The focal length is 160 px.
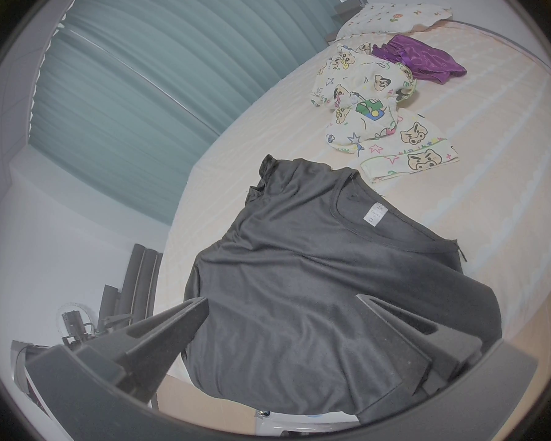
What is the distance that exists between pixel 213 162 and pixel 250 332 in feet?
2.88

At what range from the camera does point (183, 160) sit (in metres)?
1.55

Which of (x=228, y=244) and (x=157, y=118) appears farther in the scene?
(x=157, y=118)

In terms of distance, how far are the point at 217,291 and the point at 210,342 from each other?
0.384ft

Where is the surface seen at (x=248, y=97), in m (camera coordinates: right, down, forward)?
(-0.246, -1.104, 1.208)

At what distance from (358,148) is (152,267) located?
2.44 metres

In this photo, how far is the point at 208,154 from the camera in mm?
1095

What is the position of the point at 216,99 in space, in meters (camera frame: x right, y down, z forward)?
(-0.530, -1.076, 1.165)

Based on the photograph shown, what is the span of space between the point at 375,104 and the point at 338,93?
0.412 ft

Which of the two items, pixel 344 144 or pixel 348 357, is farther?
pixel 344 144

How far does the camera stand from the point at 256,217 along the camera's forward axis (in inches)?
13.54

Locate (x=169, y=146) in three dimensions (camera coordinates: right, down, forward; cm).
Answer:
(-110.7, -77.2, 138.1)

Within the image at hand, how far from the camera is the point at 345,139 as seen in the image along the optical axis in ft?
0.83

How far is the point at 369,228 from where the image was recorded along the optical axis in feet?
0.63

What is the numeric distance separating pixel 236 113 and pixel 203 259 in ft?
4.67

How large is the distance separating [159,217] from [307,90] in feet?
8.17

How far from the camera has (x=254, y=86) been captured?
1139mm

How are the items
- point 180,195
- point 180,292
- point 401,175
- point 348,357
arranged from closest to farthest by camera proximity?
point 348,357
point 401,175
point 180,292
point 180,195

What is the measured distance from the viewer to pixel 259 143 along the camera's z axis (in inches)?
21.36

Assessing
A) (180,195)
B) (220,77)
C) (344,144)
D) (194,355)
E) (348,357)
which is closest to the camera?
(348,357)

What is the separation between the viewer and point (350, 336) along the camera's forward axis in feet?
0.47

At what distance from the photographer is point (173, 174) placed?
1.64 meters
